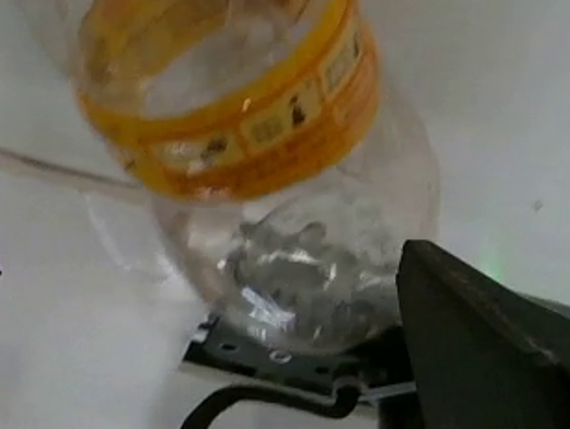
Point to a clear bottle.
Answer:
(234,73)

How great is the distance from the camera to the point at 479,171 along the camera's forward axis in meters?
0.206

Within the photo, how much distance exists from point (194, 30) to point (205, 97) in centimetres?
1.1

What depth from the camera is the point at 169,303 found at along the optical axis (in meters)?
0.287

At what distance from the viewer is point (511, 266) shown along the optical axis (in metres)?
0.244

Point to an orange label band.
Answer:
(260, 101)

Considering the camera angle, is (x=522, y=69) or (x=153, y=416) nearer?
(x=522, y=69)

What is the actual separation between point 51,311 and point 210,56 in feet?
0.711

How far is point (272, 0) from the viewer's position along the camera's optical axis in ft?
0.391

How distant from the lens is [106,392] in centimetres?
38.7

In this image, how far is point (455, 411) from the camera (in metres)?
0.117

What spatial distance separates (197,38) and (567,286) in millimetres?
176

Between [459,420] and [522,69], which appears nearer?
[459,420]

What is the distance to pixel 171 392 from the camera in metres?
0.374

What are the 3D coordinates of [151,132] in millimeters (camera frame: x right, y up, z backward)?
(-23, 14, -123)

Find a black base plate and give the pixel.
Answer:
(277, 359)

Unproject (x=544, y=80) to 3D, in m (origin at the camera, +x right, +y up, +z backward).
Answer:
(0.061, 0.032, -0.176)

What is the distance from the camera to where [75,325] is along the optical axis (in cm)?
31.5

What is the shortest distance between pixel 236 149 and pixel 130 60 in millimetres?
24

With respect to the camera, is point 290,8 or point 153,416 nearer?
point 290,8
